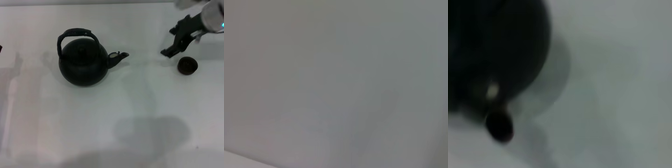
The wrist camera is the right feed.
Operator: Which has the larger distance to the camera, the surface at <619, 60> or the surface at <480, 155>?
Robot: The surface at <619, 60>
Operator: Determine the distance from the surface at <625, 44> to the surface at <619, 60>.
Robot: 0.8 inches
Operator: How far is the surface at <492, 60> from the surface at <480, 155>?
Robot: 3.1 inches
